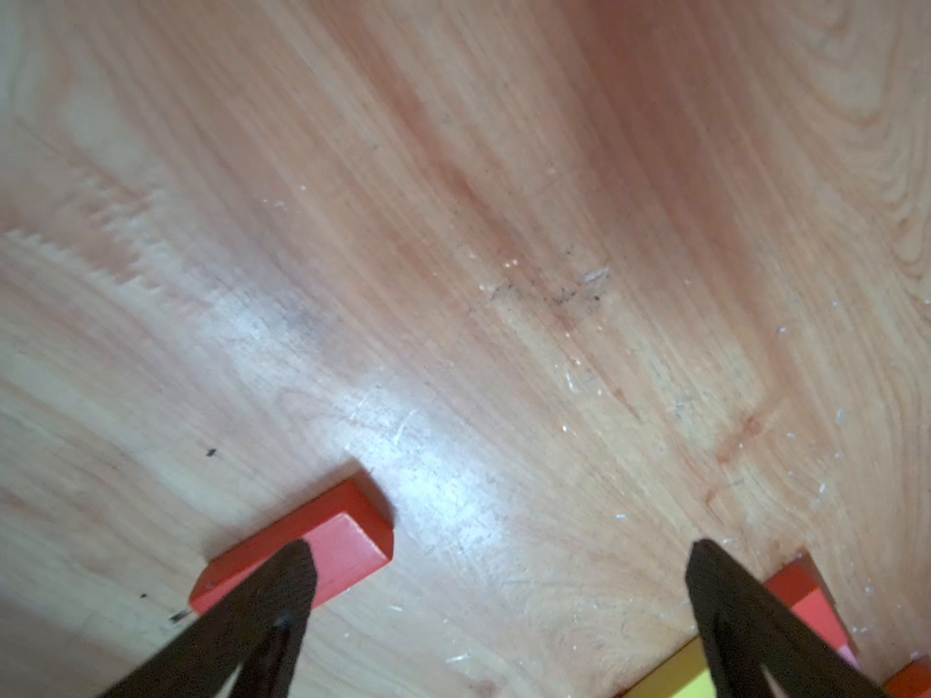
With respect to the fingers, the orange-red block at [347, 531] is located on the left.
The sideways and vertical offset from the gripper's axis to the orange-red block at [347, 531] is 51 millimeters to the left and 26 millimeters down.
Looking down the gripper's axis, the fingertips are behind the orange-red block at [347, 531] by 28 millimeters.
